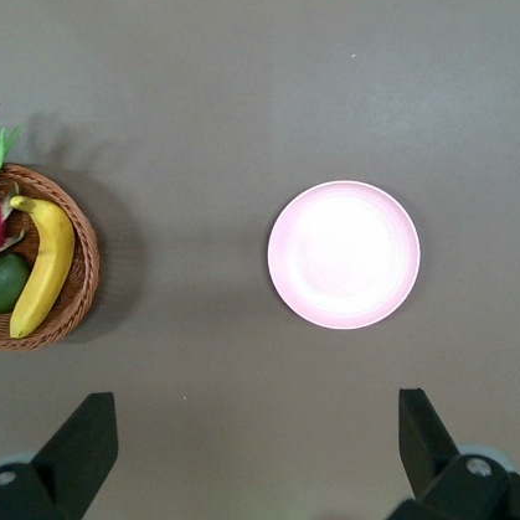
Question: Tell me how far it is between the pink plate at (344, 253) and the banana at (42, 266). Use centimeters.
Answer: ~38.9 cm

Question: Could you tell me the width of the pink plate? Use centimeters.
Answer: ~19.7 cm

